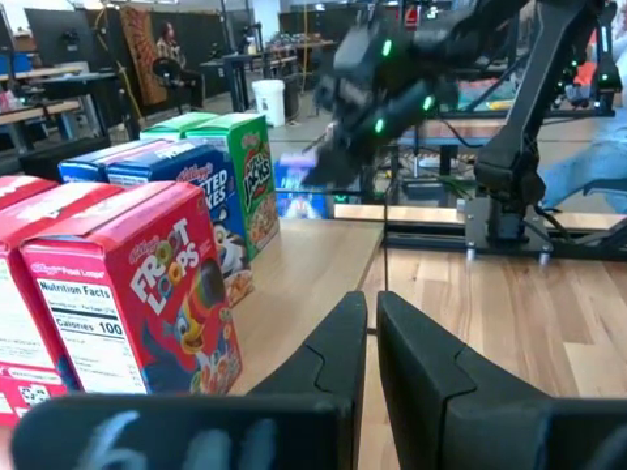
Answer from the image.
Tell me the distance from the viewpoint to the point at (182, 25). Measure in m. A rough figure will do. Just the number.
4.52

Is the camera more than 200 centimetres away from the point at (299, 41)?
Yes

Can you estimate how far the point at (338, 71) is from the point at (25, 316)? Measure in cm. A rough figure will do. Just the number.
38

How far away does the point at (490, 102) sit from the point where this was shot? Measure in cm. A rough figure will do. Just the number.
179

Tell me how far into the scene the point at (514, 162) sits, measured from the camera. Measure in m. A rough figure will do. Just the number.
0.59

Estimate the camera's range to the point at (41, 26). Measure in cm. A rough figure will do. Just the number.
399

